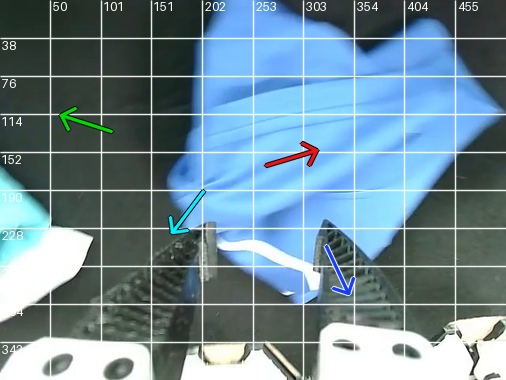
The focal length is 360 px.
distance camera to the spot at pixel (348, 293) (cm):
9.5
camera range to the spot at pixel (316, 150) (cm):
23.1
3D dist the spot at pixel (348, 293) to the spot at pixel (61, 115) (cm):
21.7
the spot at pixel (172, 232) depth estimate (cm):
25.5
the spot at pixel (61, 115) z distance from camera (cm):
23.3
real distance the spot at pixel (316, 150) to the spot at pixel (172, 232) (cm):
11.6
